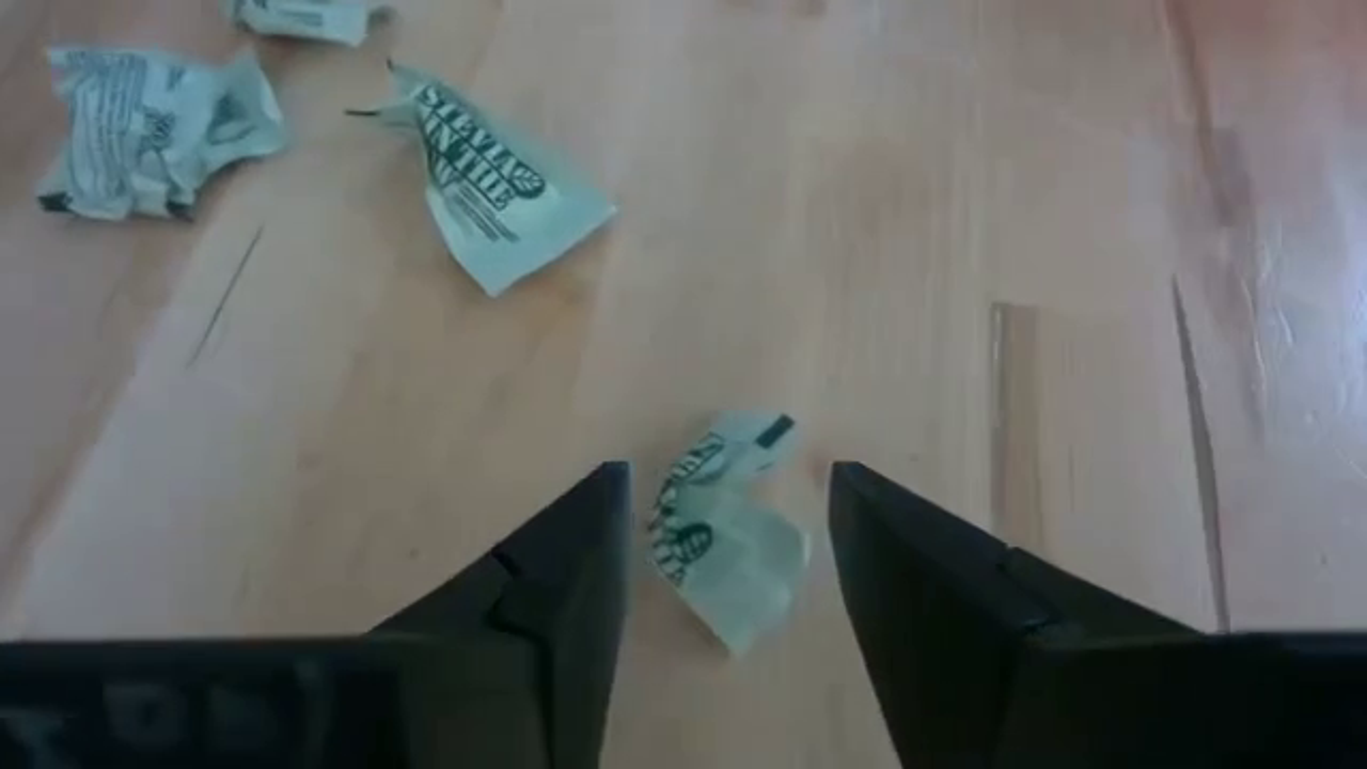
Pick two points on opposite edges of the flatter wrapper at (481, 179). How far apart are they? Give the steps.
Actual size: about 4.9 cm
Opposite edges: (400, 97), (558, 256)
Size in the image = sqrt((558 - 400)^2 + (256 - 97)^2) = 224 px
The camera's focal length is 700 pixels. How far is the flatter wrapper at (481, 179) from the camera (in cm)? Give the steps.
Distance from the camera = focal length * actual size / size in the image = 700 * 4.9 / 224 = 15.3 cm
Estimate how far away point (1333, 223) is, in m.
0.169
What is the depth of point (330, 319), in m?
0.148
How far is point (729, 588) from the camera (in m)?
0.118
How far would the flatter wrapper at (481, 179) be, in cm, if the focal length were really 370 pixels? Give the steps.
Distance from the camera = focal length * actual size / size in the image = 370 * 4.9 / 224 = 8.1 cm
